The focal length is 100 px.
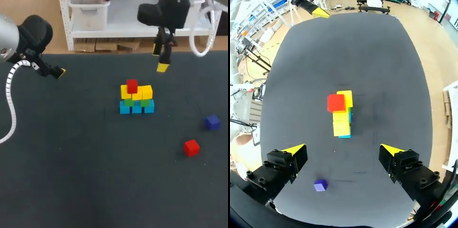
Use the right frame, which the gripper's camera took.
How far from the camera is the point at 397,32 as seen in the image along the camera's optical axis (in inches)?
11.91

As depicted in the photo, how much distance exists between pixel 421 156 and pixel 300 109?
1.433 ft

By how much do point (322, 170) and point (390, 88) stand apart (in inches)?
13.03

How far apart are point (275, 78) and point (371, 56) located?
1.344ft

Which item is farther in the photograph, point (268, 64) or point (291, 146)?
point (268, 64)

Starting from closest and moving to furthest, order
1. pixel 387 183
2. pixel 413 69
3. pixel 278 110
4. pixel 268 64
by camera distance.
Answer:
pixel 387 183
pixel 413 69
pixel 278 110
pixel 268 64

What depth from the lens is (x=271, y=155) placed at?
0.205ft

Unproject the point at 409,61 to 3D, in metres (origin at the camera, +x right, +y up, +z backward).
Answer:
(0.244, 0.193, -0.280)

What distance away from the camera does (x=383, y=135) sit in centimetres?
26.6

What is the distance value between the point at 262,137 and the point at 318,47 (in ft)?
1.488

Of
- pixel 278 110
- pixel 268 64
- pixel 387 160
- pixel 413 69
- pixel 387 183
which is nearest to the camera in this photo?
pixel 387 160

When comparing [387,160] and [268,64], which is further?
[268,64]

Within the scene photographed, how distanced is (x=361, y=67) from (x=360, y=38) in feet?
0.503

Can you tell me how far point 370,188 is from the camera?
0.810ft

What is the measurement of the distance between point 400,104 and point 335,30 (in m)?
0.428

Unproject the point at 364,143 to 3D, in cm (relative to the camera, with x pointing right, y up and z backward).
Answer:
(5.8, -8.3, -27.1)

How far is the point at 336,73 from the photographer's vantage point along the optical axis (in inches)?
12.30

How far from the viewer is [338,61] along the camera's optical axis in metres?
0.318

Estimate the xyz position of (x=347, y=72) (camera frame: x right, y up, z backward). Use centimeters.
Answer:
(1.3, 13.5, -30.7)

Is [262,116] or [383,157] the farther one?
[262,116]

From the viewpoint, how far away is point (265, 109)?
0.342 metres

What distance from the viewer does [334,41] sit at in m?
0.335

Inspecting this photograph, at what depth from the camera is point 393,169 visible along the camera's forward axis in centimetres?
7.0
